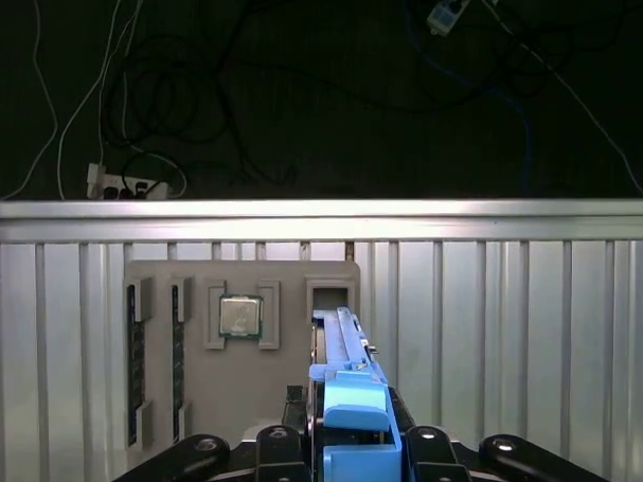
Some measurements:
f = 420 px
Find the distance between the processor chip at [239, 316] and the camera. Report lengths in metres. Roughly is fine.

Roughly 0.36 m

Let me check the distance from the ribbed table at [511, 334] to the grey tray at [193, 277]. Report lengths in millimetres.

Roughly 292 mm

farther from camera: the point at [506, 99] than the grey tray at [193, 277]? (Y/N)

Y

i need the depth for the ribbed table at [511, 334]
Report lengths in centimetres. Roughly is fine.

Roughly 38 cm

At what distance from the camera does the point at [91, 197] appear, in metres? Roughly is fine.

Roughly 1.16 m

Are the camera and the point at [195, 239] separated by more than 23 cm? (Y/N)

Y

